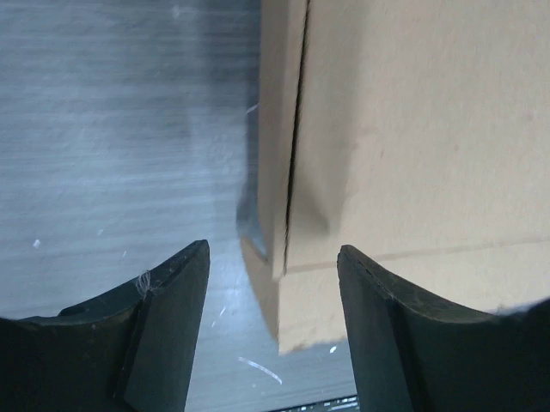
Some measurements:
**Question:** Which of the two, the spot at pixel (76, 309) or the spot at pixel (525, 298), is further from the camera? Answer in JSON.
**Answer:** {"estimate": "spot at pixel (525, 298)"}

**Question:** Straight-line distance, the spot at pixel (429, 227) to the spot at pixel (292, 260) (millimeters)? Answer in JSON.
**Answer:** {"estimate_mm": 71}

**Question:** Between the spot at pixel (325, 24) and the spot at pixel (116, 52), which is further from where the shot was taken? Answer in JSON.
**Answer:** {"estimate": "spot at pixel (116, 52)"}

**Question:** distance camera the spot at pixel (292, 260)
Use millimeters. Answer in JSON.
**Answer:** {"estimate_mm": 160}

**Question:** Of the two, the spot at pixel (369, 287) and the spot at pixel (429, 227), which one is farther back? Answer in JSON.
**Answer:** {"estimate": "spot at pixel (429, 227)"}

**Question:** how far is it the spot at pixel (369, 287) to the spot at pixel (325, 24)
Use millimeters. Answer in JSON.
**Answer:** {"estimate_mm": 82}

